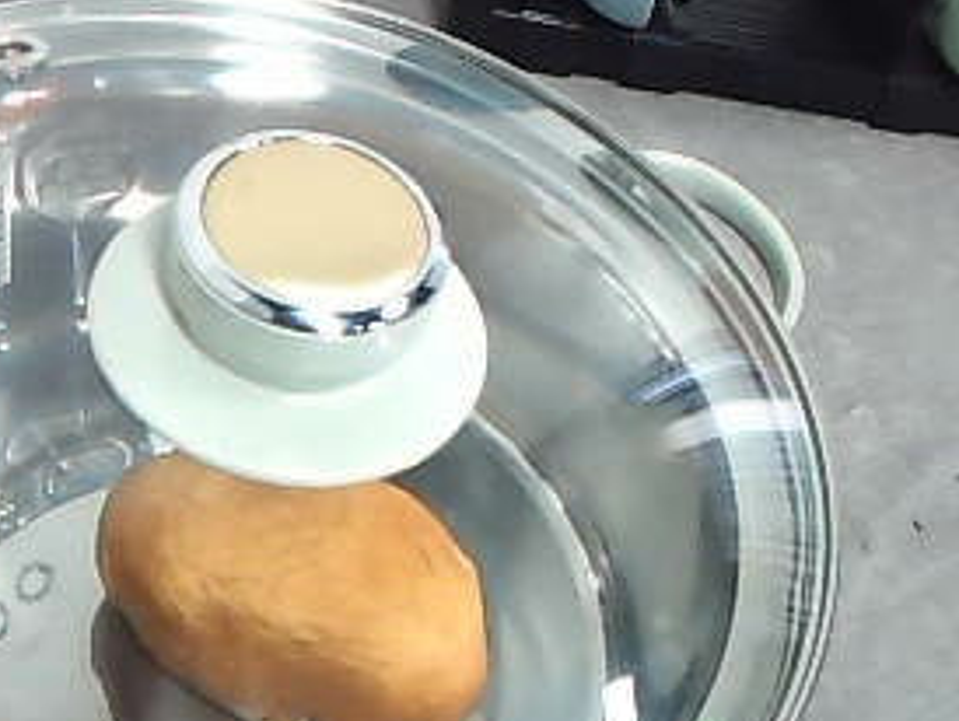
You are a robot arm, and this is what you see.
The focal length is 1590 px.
[INFO] required jaw opening for the lid knob (inches): 2.4
